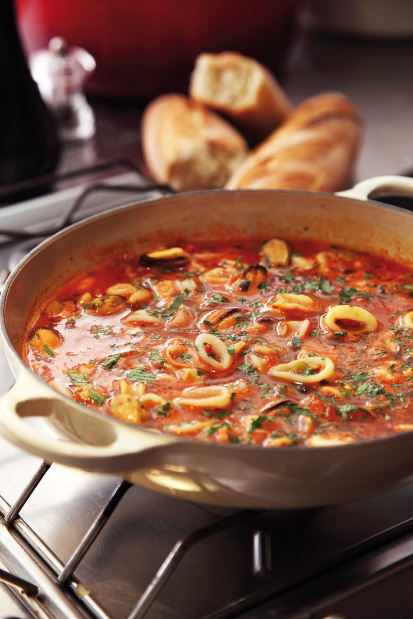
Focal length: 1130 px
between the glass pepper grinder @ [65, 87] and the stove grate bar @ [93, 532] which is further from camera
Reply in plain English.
The glass pepper grinder is further.
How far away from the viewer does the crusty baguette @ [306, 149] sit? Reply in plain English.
1107 mm from the camera.
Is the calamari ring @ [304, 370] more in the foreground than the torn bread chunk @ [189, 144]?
yep
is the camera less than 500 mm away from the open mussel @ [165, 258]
nope
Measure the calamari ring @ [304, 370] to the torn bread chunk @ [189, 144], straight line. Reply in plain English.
My estimate is 415 mm.
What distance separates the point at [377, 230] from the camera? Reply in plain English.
Close to 898 mm.
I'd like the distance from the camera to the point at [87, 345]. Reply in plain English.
Roughly 817 mm from the viewpoint.
